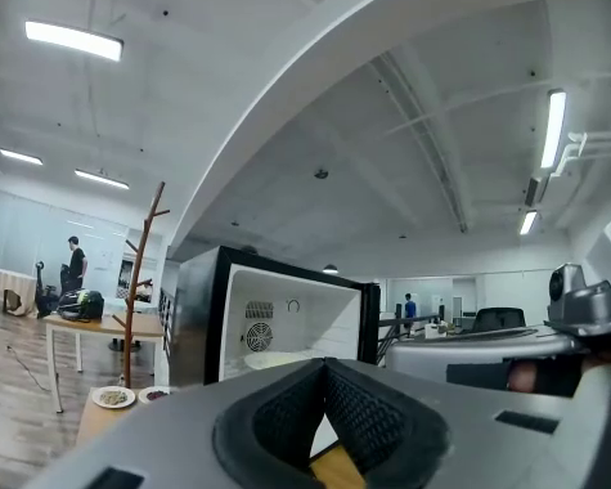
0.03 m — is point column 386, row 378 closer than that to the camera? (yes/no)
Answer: No.
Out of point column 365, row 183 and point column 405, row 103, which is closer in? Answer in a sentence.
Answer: Between point column 365, row 183 and point column 405, row 103, the lens is nearest to point column 405, row 103.
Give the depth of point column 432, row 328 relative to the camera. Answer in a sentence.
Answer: The distance between the lens and point column 432, row 328 is 1.98 m.
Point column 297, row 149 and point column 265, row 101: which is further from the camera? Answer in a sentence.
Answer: Looking at point column 297, row 149 and point column 265, row 101, the one further back is point column 297, row 149.
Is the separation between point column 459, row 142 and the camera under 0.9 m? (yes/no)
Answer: No.
